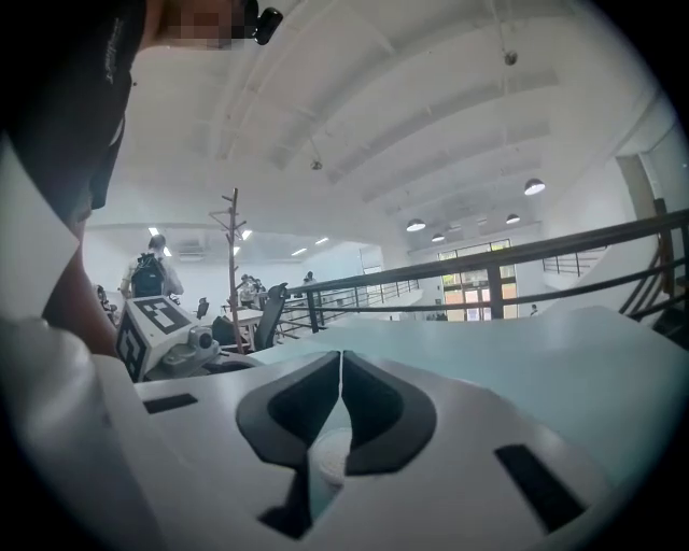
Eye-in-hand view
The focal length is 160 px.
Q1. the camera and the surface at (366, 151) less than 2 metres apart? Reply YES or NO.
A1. NO.

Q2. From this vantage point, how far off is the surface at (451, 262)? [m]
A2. It's 0.762 metres away.

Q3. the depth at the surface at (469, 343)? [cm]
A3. Somewhere near 41.1 centimetres.

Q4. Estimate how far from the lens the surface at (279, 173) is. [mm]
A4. Approximately 3503 millimetres.

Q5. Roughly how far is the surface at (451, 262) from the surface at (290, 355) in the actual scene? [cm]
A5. Around 87.7 centimetres, point to point.

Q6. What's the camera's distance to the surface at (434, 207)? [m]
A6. Depth: 5.592 metres.

